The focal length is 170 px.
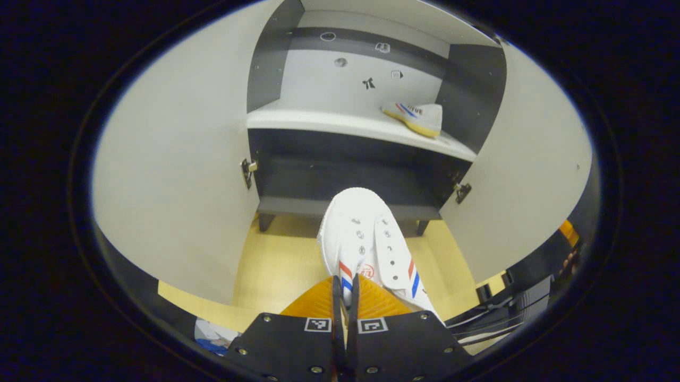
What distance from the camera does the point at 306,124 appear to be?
209 mm
